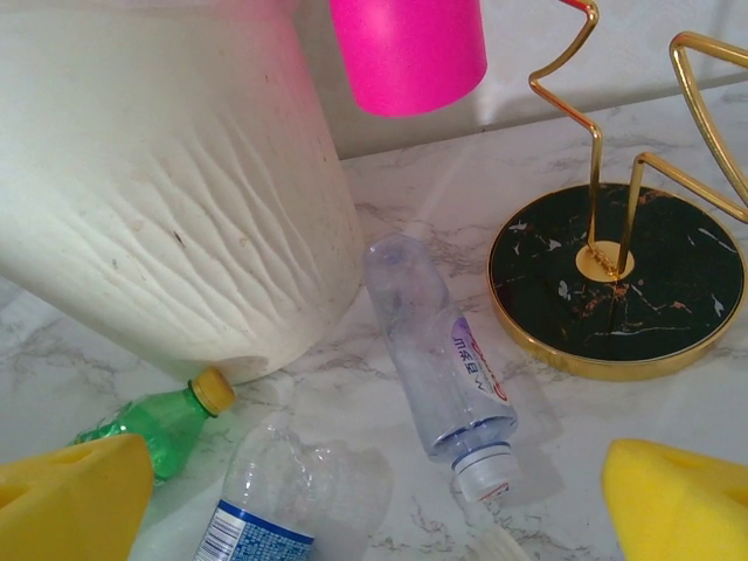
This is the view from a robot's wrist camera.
For someone standing opposite the camera and facing it, is the pink goblet to their right or left of the green bottle at (164, 426)?
=> left
Which way, right or left in the image, would the green bottle at (164, 426) be shoved if the pink goblet were pushed straight into it?
=> left
If a grasp were aimed at the exact centre of this view, on which side of the gripper would the bin at (164, 210) be, right or left?
=> left
